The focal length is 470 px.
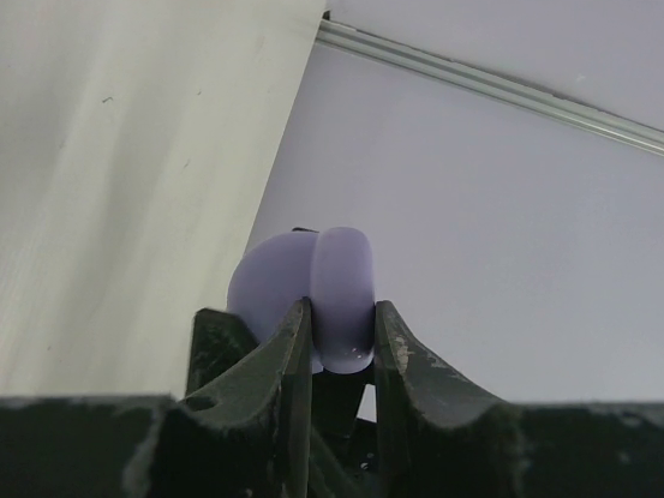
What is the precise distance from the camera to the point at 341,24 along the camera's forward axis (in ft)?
2.704

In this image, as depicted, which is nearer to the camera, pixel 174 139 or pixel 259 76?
pixel 174 139

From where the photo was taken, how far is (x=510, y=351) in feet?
2.578

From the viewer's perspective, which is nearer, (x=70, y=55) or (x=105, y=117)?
(x=70, y=55)

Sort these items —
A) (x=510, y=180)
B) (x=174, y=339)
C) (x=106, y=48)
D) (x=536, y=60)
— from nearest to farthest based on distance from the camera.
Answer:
1. (x=106, y=48)
2. (x=174, y=339)
3. (x=536, y=60)
4. (x=510, y=180)

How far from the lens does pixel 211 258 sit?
549 millimetres

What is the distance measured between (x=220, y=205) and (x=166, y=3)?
26.6cm

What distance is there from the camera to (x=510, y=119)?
2.710 ft

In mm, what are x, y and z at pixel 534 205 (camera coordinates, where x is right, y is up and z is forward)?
(358, 76, 810)

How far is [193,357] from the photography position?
0.141m

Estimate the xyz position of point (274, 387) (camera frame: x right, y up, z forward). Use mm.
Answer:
(-10, -24, 83)

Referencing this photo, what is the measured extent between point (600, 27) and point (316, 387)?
2.123 ft

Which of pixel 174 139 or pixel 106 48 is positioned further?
pixel 174 139

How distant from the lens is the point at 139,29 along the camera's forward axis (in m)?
0.249

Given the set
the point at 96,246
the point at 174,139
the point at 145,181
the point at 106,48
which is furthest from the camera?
the point at 174,139

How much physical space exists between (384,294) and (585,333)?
354mm

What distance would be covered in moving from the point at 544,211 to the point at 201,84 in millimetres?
658

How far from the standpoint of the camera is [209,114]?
39.2 centimetres

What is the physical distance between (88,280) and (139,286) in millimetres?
80

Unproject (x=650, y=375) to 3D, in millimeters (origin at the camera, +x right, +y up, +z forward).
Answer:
(550, -218, 778)

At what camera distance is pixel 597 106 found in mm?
797

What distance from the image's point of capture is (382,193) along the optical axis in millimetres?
816

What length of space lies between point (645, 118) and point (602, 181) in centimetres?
12.5
